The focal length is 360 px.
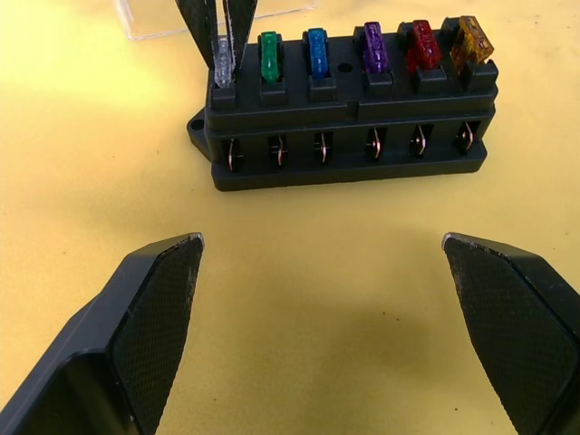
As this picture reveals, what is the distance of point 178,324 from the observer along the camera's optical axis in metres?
0.083

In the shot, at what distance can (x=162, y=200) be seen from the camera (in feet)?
0.448

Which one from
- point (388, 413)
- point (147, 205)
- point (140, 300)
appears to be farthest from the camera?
point (147, 205)

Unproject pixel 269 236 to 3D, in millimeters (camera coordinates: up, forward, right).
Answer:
(-8, 128, -7)

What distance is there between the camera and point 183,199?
0.449ft

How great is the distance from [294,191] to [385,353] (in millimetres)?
65

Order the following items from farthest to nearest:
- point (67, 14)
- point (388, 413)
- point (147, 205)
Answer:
1. point (67, 14)
2. point (147, 205)
3. point (388, 413)

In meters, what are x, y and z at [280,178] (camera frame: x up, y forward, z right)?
(0.013, 0.133, -0.003)

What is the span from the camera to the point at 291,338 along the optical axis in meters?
0.110

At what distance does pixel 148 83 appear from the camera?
0.169 m

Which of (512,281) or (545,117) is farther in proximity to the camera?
(545,117)

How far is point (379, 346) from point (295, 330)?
0.026 m

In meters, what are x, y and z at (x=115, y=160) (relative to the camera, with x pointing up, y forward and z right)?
(0.022, 0.147, -0.072)

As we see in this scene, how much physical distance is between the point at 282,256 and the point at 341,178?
0.038m

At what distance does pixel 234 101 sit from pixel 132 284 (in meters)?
0.070

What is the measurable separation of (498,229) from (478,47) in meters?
0.062

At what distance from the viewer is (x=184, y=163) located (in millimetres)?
145

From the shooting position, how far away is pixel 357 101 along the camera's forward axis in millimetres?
118

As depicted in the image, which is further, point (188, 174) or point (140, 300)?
point (188, 174)

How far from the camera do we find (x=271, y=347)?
10.8 cm

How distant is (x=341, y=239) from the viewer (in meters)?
0.126
